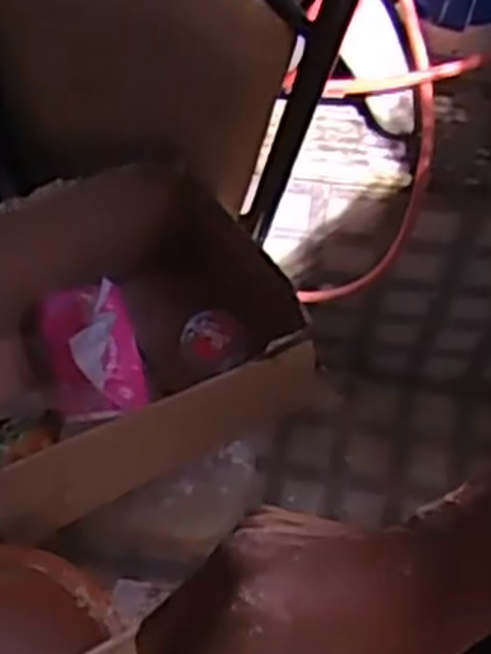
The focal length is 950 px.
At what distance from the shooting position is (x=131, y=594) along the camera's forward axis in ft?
3.391

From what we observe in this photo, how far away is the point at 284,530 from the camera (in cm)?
33.5

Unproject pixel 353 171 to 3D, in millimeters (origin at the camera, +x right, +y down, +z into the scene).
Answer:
(132, -186, 1178)

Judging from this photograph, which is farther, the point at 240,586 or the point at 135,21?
the point at 135,21

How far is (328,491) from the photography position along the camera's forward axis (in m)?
1.551

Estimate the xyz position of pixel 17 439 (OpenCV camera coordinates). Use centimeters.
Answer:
(-24.2, 12.2, 102.5)

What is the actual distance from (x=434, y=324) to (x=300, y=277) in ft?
0.795

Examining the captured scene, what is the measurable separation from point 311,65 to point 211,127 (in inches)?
5.37

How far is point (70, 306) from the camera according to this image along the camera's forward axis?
107.7 centimetres

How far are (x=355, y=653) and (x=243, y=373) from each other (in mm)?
598

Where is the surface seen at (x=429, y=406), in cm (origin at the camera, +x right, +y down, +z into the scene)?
(31.5, 13.7, 161.1)

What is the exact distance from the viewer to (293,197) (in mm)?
1219

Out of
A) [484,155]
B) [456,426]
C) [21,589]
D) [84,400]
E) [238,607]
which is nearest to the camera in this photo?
[238,607]

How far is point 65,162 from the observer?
110.9 cm

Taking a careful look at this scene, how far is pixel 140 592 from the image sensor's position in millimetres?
1033

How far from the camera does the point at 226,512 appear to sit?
1033 millimetres

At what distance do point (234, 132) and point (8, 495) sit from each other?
1.436 ft

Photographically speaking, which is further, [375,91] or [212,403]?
[375,91]

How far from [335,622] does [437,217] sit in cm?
98.1

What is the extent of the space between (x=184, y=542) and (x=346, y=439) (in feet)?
2.003

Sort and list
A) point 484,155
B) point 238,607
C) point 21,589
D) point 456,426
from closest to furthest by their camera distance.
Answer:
point 238,607, point 21,589, point 484,155, point 456,426

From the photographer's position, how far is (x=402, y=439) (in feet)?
5.214

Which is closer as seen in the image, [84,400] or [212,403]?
[212,403]
